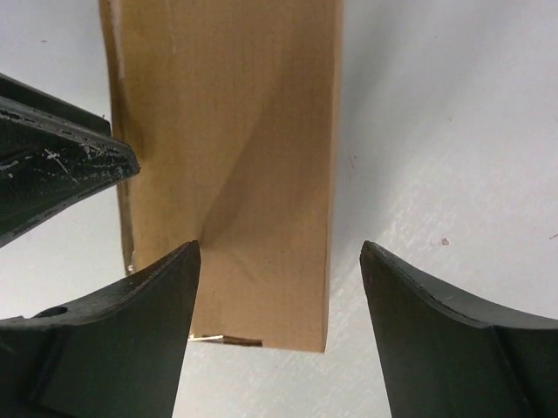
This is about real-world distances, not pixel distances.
- spatial distance pixel [175, 65] to pixel [80, 279]: 17.4 cm
- depth reading for pixel [80, 279]: 23.9 cm
- depth of pixel [102, 160]: 13.8 cm
- pixel [175, 65] distance from lens: 14.8 cm
- closer to camera (pixel [235, 141] vs pixel [522, 197]): Pixel [235, 141]
- depth to pixel [55, 156]: 12.5 cm
